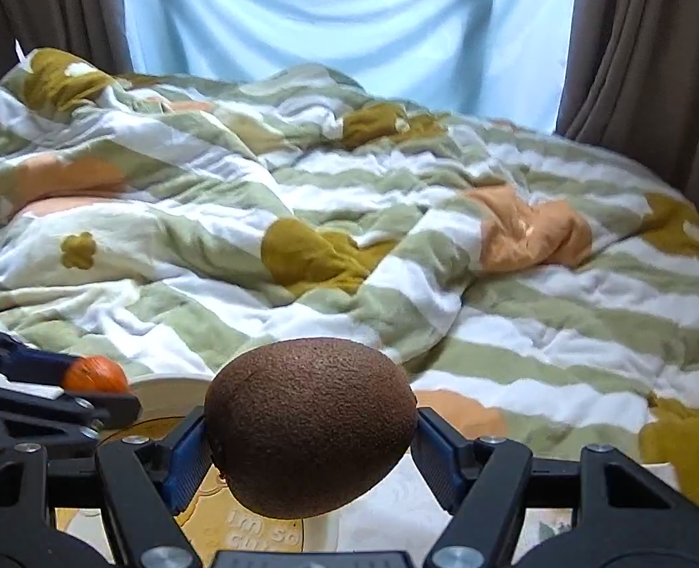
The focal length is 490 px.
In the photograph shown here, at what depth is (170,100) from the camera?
3.390 ft

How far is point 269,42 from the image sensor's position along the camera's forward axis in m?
1.303

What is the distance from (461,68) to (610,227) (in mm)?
691

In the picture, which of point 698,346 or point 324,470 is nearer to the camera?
point 324,470

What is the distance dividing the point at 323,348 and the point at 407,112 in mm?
1047

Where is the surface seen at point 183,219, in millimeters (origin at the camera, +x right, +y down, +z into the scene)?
(-246, -98, 709)

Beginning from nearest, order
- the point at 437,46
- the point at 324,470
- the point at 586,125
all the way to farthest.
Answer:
1. the point at 324,470
2. the point at 586,125
3. the point at 437,46

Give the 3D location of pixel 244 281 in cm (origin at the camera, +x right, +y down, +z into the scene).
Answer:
(-14.4, -0.4, 67.5)

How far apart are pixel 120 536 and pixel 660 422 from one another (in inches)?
22.08

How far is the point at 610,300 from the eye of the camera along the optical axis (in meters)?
0.665

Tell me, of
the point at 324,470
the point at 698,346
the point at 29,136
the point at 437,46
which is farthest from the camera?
the point at 437,46

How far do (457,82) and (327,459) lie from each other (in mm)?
1339

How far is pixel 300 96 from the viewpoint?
3.453 feet

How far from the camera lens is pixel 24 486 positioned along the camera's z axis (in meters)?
0.064

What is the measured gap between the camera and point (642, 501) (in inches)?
2.76

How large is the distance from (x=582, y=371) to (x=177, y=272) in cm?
56.2

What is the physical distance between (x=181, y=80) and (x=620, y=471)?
4.433 feet

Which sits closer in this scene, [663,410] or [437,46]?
[663,410]

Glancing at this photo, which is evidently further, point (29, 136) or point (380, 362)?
point (29, 136)

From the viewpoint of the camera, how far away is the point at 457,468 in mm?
95

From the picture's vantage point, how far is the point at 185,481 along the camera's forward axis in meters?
0.096

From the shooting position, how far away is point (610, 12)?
916mm

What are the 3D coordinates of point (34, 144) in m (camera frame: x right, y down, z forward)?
(-0.652, -0.300, 0.861)
